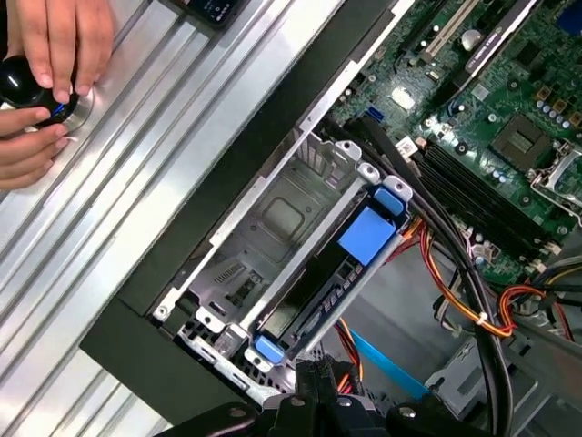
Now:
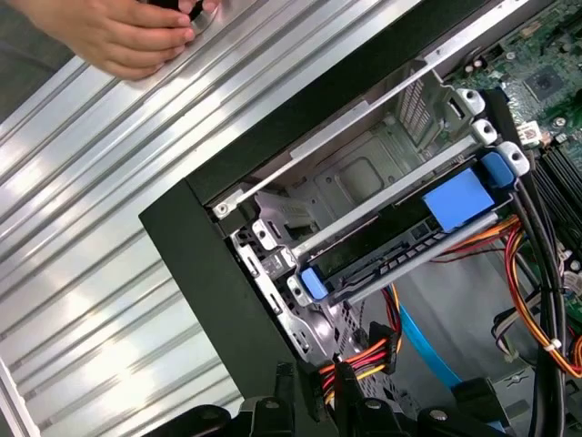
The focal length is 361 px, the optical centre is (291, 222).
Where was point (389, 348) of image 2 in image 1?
[353, 381]
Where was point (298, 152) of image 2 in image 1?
[217, 237]
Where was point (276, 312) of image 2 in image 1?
[244, 389]
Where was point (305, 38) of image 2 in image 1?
[189, 103]
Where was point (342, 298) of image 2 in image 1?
[299, 347]
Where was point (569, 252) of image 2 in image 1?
[471, 228]
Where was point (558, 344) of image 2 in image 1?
[485, 316]
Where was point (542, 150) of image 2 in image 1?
[422, 151]
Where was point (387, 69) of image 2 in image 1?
[272, 146]
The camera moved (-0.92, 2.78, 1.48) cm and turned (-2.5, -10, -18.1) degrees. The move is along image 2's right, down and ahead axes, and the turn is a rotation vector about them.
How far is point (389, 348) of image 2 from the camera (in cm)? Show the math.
In image 1: (353, 381)
Lens distortion: small
Corrected for the turn = (353, 381) rotated by (2.5, 10, 18.1) degrees = (366, 389)
Disparity in y = 389 - 348 = 41 px
Pixels from centre = 389 - 222 = 167 px
Depth = (focal length * move down - pixels from centre * move ahead) / disparity = (361 * 2.78 - 167 * 1.48) / 41 = (1003.58 - 247.16) / 41 = 756.42 / 41 = 18.4 cm
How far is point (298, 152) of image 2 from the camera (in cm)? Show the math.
In image 1: (217, 237)
Lens distortion: small
Corrected for the turn = (217, 237) rotated by (2.5, 10, 18.1) degrees = (281, 208)
Disparity in y = 208 - 152 = 56 px
Pixels from centre = 208 - 222 = -14 px
Depth = (focal length * move down - pixels from centre * move ahead) / disparity = (361 * 2.78 - (-14) * 1.48) / 56 = (1003.58 - (-20.72)) / 56 = 1024.3 / 56 = 18.3 cm
